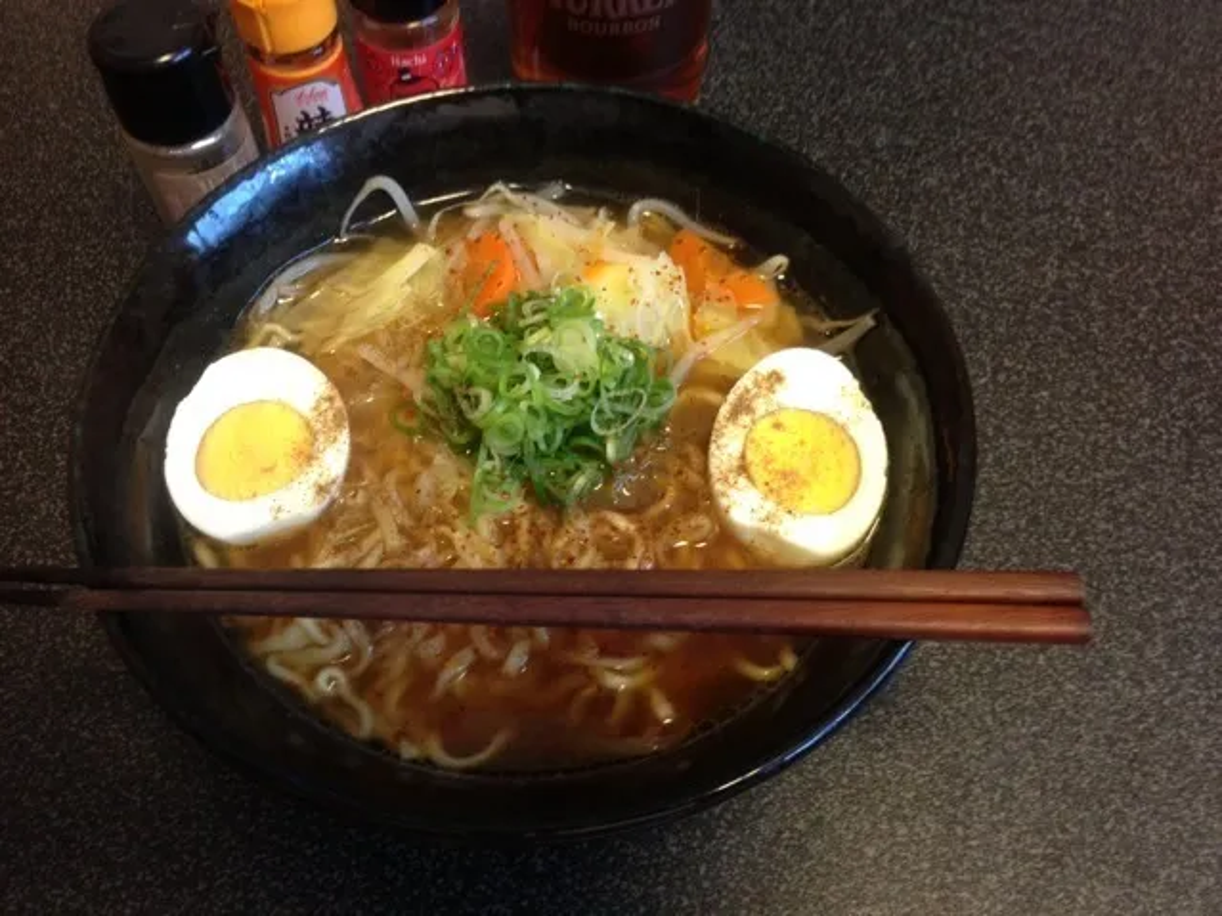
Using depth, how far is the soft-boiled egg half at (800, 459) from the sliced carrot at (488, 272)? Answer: Around 3.8 inches
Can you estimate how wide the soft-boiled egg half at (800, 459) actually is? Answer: Around 1.6 inches
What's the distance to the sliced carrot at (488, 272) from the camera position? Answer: Around 16.6 inches
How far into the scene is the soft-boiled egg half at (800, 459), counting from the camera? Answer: Around 15.1 inches
